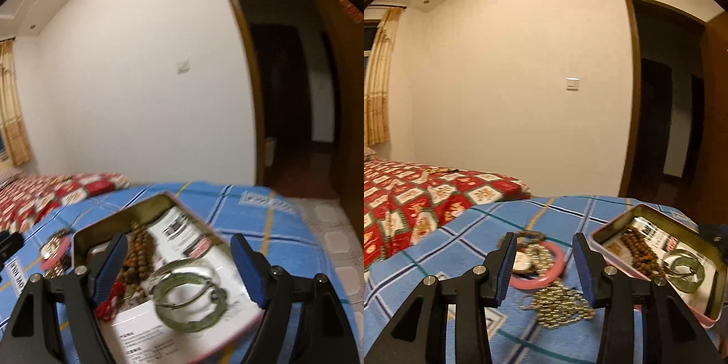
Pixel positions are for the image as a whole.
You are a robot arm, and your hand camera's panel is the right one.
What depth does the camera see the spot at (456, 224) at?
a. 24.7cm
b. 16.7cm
a
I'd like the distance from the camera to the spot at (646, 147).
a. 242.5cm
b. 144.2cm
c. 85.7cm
a
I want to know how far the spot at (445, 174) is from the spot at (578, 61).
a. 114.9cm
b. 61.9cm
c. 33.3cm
a
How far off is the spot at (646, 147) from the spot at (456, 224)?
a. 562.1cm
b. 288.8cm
b
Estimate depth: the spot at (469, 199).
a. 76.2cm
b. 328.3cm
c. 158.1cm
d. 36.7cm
d
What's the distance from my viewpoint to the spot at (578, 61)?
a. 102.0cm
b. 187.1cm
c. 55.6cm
a
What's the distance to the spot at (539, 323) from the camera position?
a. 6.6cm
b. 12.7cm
b
